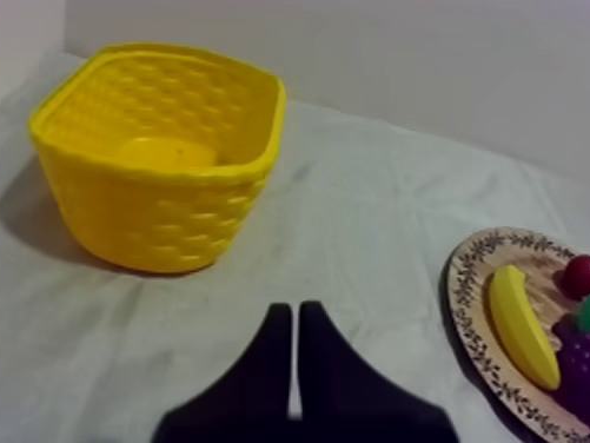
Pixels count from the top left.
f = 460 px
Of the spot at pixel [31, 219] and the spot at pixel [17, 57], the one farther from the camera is the spot at pixel [17, 57].
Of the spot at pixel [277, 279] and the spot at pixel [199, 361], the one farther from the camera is the spot at pixel [277, 279].
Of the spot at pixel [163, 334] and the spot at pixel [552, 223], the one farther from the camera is the spot at pixel [552, 223].
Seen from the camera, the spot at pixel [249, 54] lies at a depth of 65.2 centimetres.
